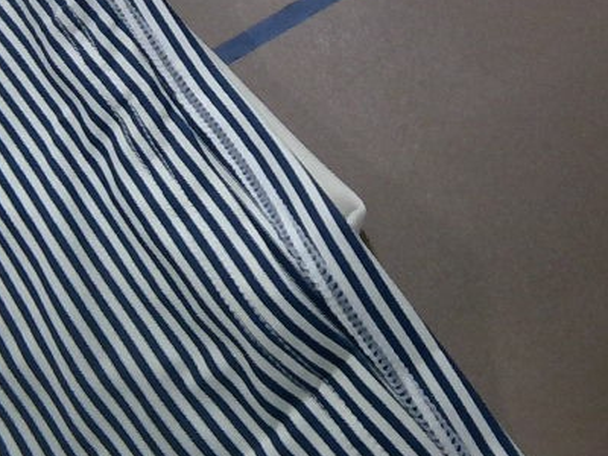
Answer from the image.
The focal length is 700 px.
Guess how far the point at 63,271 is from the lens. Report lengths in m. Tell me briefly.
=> Somewhere near 0.24 m.
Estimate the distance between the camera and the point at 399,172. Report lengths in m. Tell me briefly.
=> About 0.24 m.
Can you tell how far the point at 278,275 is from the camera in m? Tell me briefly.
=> Depth: 0.22 m.
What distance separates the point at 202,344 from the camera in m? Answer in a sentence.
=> It's 0.22 m away.
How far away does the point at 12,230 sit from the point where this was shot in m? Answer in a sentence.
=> That's 0.25 m.
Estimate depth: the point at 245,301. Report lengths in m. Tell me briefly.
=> About 0.22 m from the camera.
